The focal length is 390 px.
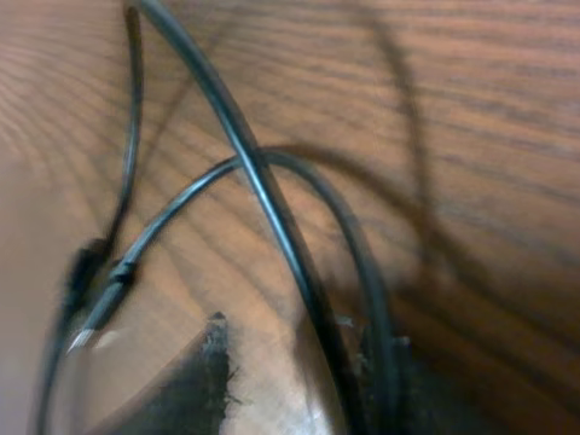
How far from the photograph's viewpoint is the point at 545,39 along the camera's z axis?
0.293 ft

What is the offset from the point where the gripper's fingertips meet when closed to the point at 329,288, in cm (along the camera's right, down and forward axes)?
(1.0, -1.5, 1.3)

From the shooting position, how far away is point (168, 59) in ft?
0.605

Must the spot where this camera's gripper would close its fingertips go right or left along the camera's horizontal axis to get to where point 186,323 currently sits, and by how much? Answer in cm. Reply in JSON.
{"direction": "left", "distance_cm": 3.7}

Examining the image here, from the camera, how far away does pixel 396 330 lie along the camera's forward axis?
0.310 feet

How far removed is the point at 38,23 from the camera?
0.319 metres

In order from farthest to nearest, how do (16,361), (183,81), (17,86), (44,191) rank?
1. (17,86)
2. (44,191)
3. (16,361)
4. (183,81)

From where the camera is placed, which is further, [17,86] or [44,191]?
[17,86]

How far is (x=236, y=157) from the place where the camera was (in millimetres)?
141

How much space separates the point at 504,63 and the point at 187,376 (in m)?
0.099

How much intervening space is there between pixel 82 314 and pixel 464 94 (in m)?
0.177

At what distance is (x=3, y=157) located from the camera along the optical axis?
11.58 inches

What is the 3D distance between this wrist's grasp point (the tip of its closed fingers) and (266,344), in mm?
23

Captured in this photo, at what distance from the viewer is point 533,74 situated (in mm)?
89

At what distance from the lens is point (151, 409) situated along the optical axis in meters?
0.062

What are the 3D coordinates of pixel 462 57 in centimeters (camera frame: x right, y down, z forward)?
(4.5, -4.1, 10.0)

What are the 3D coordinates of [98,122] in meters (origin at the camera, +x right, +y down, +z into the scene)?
(-0.104, -0.052, 0.213)

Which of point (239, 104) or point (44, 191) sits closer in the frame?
point (239, 104)

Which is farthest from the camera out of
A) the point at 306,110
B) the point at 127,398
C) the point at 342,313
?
the point at 127,398

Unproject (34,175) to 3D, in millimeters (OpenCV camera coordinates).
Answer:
(-163, -27, 250)

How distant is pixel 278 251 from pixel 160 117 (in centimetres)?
9.7

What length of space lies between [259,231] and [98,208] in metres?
0.106

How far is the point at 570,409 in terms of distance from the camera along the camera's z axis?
0.238ft

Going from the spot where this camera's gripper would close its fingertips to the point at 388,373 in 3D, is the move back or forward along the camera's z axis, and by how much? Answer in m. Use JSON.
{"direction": "back", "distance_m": 0.023}

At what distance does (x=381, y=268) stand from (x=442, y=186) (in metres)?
0.025

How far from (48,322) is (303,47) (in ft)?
0.588

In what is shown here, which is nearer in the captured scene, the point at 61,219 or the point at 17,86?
the point at 61,219
